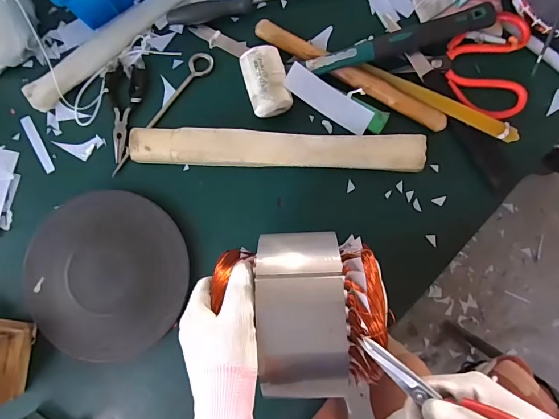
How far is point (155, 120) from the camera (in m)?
0.47
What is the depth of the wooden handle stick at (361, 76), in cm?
44.7
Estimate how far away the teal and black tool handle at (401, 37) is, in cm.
43.7
